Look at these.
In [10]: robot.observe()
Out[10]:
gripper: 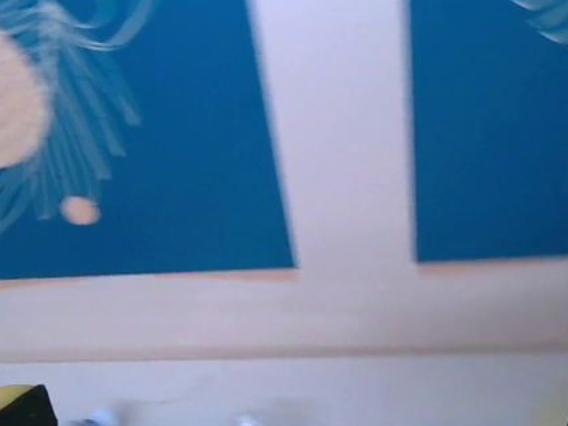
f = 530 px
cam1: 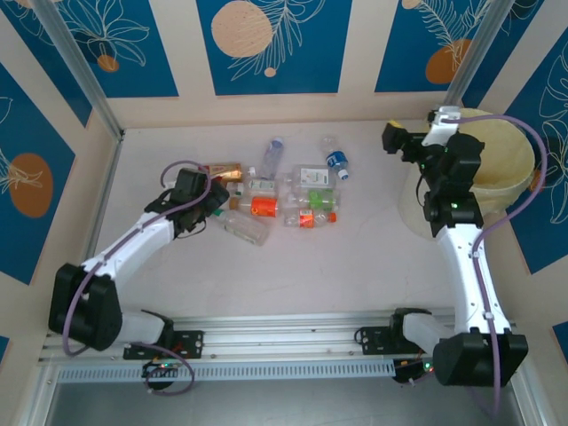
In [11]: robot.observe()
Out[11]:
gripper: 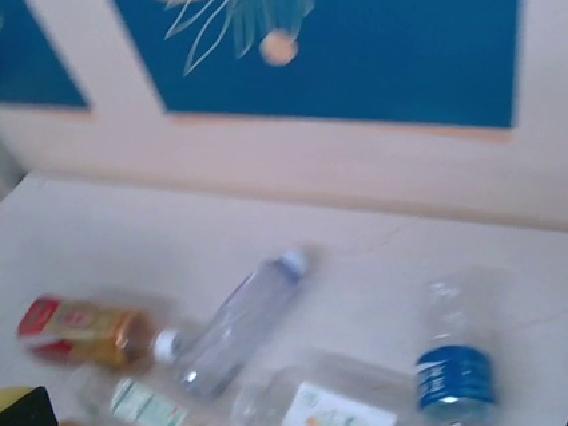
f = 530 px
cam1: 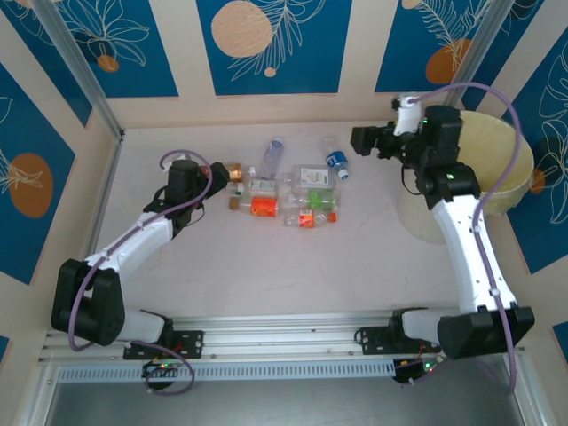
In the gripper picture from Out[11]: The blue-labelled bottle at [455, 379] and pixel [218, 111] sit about 15.8 in from each other.
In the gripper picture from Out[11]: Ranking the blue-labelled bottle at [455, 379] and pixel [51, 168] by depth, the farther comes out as pixel [51, 168].
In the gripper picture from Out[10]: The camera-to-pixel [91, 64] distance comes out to 19.1 in.
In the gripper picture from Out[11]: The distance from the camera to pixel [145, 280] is 25.9 in.
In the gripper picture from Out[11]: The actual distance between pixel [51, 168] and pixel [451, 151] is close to 26.2 in.
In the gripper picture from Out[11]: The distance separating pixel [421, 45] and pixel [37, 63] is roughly 20.0 in.
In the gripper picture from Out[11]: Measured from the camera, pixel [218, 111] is 24.9 in away.
